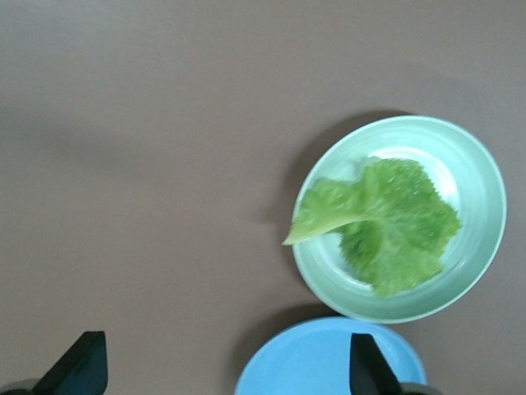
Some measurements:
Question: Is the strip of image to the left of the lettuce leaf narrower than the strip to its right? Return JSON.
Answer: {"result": "no"}

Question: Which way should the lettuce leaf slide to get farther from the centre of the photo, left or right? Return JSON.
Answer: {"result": "right"}

